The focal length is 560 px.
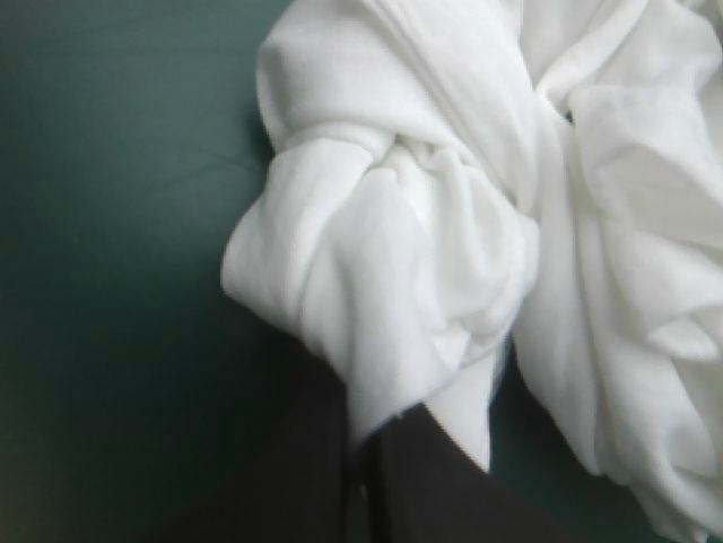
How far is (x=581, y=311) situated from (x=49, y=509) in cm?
13.5

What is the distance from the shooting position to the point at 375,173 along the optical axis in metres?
0.114

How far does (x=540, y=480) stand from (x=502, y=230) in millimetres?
92

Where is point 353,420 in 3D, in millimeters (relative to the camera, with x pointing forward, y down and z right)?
(98, 31, -1)

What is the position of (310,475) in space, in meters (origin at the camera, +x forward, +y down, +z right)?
(0.072, 0.030, -0.006)

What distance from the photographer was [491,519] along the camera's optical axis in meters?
0.062

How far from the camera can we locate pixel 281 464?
0.075 m

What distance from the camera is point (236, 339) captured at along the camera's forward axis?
0.149 meters

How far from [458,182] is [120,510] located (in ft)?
0.374

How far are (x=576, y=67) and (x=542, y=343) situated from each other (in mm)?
66

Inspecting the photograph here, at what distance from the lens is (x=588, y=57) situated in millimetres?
133

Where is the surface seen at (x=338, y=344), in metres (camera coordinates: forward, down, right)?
(0.103, 0.019, -0.003)

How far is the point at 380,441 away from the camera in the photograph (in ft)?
0.271

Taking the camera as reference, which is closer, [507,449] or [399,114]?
[399,114]

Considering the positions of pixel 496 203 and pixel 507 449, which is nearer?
pixel 496 203

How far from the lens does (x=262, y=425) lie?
0.148m

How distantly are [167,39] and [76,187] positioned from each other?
1.82 inches

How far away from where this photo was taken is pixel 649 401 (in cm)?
12.3

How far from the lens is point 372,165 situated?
0.389 feet
